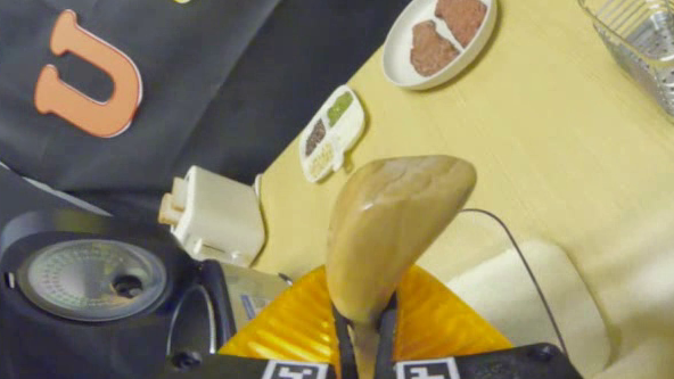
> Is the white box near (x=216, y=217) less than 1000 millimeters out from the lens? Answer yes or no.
Yes.
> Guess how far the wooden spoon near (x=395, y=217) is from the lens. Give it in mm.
The camera is 87 millimeters from the wooden spoon near (x=395, y=217).
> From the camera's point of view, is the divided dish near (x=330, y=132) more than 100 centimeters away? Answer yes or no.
No.
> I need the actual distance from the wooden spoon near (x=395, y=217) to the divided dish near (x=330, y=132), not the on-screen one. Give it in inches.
Looks like 20.8 inches.
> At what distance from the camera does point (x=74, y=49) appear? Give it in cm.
63.1 centimeters from the camera.
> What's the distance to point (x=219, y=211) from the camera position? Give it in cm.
It's roughly 60.6 centimeters from the lens.
